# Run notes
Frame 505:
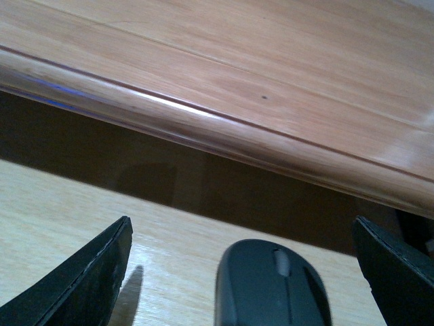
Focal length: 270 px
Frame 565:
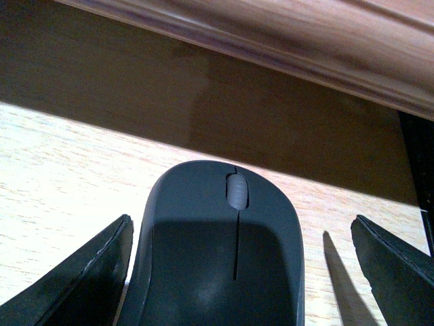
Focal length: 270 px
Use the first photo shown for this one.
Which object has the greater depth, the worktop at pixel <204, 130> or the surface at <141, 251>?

The surface at <141, 251>

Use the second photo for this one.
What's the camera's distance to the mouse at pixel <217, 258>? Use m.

0.083 m

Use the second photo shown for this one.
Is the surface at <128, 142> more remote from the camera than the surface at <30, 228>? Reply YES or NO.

YES

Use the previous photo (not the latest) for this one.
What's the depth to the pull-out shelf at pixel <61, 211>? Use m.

0.163 m

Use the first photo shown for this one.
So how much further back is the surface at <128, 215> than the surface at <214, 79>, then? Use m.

0.025 m

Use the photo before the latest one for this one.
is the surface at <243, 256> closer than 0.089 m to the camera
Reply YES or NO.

NO

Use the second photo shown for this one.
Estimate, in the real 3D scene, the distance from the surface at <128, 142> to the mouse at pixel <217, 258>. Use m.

0.072 m

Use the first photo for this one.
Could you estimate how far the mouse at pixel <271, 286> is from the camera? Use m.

0.130 m

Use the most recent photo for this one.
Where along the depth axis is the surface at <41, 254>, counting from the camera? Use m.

0.097 m

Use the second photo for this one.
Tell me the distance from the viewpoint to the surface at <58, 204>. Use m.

0.106 m

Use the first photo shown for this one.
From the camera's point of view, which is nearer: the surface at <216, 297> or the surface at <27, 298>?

The surface at <27, 298>

